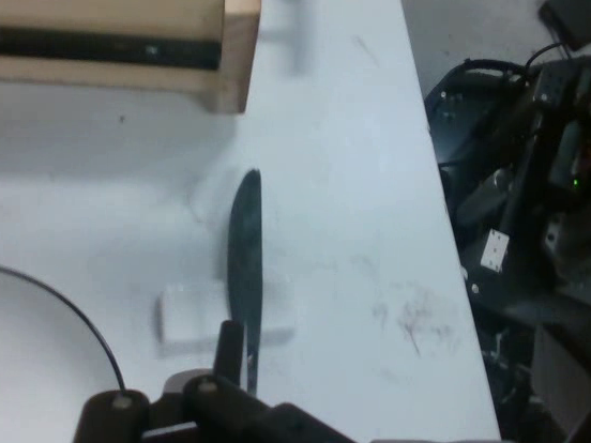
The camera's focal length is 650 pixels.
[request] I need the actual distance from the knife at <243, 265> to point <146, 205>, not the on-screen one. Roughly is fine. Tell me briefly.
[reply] I'd say 7 cm.
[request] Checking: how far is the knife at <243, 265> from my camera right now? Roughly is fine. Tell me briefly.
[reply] 33 cm from the camera.
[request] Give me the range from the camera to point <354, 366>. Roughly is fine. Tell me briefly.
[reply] 35 cm or so.
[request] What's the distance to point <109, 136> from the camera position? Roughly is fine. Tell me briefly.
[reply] Its depth is about 37 cm.
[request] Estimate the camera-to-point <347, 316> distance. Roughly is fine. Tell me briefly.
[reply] 36 cm or so.
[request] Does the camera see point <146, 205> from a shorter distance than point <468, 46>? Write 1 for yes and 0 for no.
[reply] 1
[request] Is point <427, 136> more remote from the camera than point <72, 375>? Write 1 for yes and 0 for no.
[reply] 1
